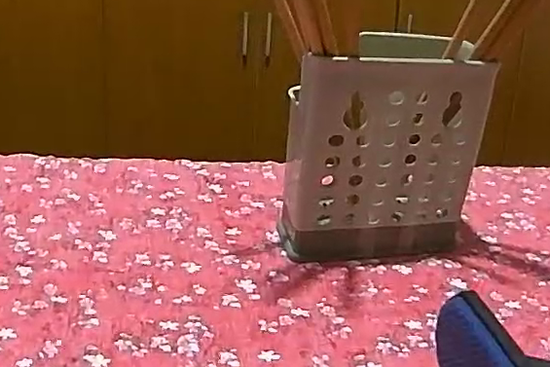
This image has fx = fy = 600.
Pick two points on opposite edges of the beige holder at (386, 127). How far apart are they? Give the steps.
Actual size ≈ 15.9 cm
Opposite edges: (379, 259), (397, 35)
Size in pixels = √((397 − 379)² + (259 − 35)²) = 225 px
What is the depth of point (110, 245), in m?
0.413
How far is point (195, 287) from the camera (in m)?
0.371
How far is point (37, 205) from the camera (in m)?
0.461
